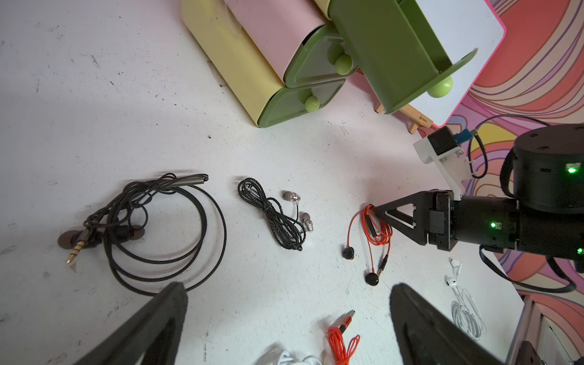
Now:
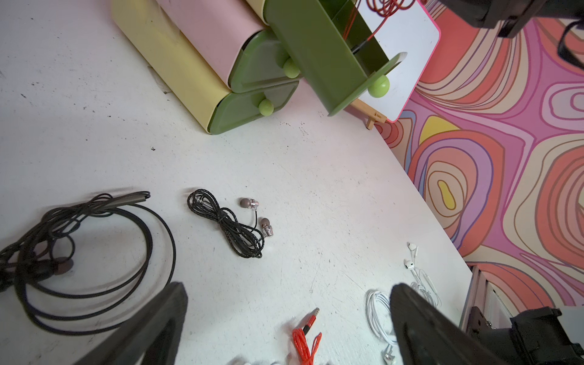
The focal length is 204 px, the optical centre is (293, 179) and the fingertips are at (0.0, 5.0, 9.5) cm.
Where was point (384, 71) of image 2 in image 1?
[455, 67]
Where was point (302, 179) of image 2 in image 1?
[341, 178]
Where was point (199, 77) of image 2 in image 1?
[255, 71]
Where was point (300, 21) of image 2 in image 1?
[367, 15]
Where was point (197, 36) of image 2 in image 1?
[258, 32]
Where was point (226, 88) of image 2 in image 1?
[280, 82]
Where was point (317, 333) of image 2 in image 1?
[354, 335]
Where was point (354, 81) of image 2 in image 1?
[422, 78]
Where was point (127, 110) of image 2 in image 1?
[189, 100]
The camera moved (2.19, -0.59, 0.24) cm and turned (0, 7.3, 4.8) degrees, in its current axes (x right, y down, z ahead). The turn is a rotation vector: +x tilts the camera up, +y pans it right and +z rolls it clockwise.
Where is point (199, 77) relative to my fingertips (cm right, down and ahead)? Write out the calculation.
In image 1: (255, 71)
Lens distortion: small
Corrected for the turn = (255, 71) rotated by (0, -7.3, -4.8) degrees = (218, 72)
Parallax in x = 218 − 199 = 19 px
Pixels from centre = 218 − 293 = -75 px
Depth = (focal length × move right − pixels from centre × move ahead) / parallax = (204 × 2.19 − (-75) × 0.24) / 19 = (446.76 − (-18)) / 19 = 464.76 / 19 = 24.5 cm
Right of the camera ≈ -11.2 cm
Down from the camera ≈ -11.4 cm
Offset = (right, down, depth) − fingertips = (-11.2, -11.4, 24.5) − (0.0, 5.0, 9.5) = (-11.2, -16.4, 15.0) cm
Would closing now pinch that exact spot? no
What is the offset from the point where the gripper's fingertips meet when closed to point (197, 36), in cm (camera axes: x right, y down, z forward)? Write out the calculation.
In image 1: (258, 32)
Lens distortion: small
Corrected for the turn = (258, 32) rotated by (0, -7.3, -4.8) degrees = (218, 32)
Parallax in x = 218 − 197 = 21 px
Pixels from centre = 218 − 293 = -75 px
Depth = (focal length × move right − pixels from centre × move ahead) / parallax = (204 × 2.19 − (-75) × 0.24) / 21 = (446.76 − (-18)) / 21 = 464.76 / 21 = 22.1 cm
Right of the camera ≈ -10.4 cm
Down from the camera ≈ -14.4 cm
Offset = (right, down, depth) − fingertips = (-10.4, -14.4, 22.1) − (0.0, 5.0, 9.5) = (-10.4, -19.4, 12.6) cm
Would closing now pinch that exact spot? no
